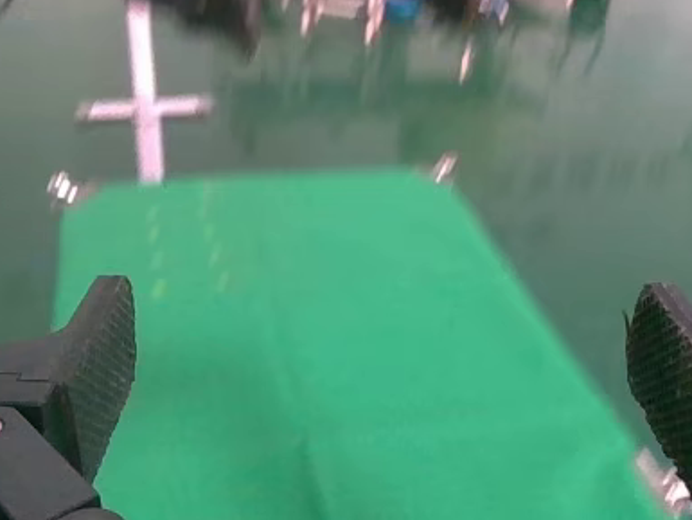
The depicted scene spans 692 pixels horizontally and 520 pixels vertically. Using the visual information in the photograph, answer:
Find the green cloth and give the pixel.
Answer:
[326,360]

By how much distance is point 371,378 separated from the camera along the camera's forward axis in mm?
778

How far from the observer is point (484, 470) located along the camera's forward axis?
0.70 metres

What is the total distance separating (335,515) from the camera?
666 millimetres

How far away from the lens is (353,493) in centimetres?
67.9

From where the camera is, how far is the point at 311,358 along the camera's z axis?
79.9cm

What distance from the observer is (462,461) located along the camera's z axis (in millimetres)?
703
